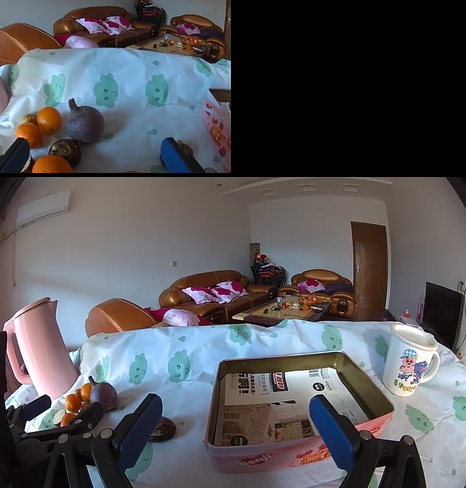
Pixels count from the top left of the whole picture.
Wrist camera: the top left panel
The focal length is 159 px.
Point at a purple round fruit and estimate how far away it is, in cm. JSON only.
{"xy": [84, 124], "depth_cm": 17.9}
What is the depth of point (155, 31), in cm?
327.6
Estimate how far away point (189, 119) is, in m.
0.224
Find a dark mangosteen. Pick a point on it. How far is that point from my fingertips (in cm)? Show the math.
Where the fingertips would meet: pixel (94, 135), depth ≈ 13.1 cm
Dark mangosteen: pixel (64, 151), depth ≈ 16.6 cm
Ahead = object depth - fingertip depth = 16.6 - 13.1 = 3.5 cm
Right of the fingertips ≈ -3.3 cm
Down from the fingertips ≈ 2.9 cm
Straight-line distance = sqrt(ahead^2 + right^2 + down^2) = sqrt(3.5^2 + (-3.3)^2 + 2.9^2) = 5.6 cm
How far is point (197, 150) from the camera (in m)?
0.172
